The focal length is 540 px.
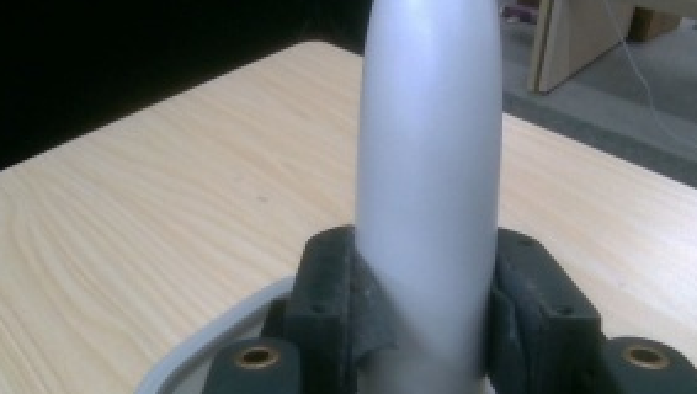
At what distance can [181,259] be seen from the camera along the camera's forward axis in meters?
0.335

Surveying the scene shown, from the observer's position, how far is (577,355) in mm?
70

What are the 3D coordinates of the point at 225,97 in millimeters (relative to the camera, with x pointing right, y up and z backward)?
(-111, 89, -496)

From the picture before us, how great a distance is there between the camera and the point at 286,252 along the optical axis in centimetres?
33.3

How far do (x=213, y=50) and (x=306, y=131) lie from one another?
410mm

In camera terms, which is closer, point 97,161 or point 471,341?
point 471,341

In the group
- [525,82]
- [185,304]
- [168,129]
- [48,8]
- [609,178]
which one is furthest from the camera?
[525,82]

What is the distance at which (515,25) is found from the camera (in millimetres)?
2072

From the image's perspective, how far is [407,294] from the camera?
0.274ft

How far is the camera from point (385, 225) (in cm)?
8.4

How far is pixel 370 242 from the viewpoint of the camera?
0.283 feet

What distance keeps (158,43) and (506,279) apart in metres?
0.722

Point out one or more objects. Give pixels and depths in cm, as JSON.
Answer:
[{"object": "thick handle", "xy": [424, 203], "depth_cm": 8.1}]

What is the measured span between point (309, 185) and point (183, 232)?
9.1 cm

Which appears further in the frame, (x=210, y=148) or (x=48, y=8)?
(x=48, y=8)

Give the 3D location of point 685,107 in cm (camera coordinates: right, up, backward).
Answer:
(99.7, 26.5, -155.6)

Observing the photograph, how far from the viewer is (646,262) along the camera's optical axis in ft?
1.000

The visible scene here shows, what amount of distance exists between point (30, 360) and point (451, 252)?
0.286 metres
